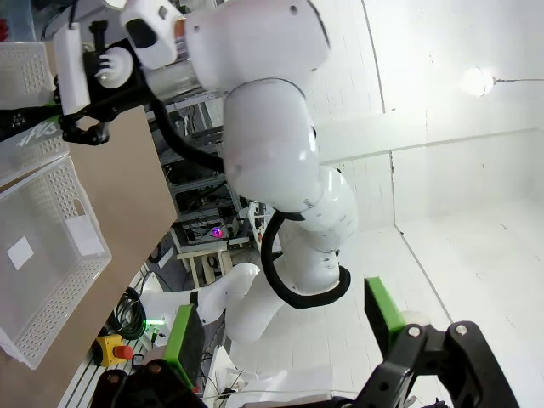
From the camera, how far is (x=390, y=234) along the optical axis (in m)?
3.442

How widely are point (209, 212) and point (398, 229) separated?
224.4 cm

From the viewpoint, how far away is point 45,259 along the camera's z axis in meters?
0.478

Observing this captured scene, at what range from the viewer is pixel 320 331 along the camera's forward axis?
2.419m

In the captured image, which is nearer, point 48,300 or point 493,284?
point 48,300

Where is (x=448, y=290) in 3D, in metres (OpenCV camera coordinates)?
(1.559, 0.680, 2.258)

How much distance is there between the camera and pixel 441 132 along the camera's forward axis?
3.010 metres

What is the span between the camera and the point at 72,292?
1.409 ft

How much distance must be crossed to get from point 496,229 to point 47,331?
3.689m

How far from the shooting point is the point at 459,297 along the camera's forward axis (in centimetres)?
212.2

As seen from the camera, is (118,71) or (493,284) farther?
(493,284)

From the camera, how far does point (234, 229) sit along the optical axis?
2687mm

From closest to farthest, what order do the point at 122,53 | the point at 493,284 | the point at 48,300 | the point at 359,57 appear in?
the point at 122,53, the point at 48,300, the point at 493,284, the point at 359,57

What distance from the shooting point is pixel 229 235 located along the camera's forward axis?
267.7cm

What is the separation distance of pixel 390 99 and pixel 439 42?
35.66 inches

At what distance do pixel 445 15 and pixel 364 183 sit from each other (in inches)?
87.33

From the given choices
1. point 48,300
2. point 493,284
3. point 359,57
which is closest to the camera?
point 48,300

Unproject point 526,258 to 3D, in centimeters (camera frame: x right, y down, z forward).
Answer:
(243.6, 45.0, 211.3)

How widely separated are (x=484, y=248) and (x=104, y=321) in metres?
3.193

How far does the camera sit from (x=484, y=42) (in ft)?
8.142

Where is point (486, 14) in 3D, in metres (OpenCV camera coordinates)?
(2.535, -2.249, 2.334)

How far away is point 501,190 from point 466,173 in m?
0.625

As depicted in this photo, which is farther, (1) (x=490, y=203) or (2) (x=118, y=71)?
(1) (x=490, y=203)
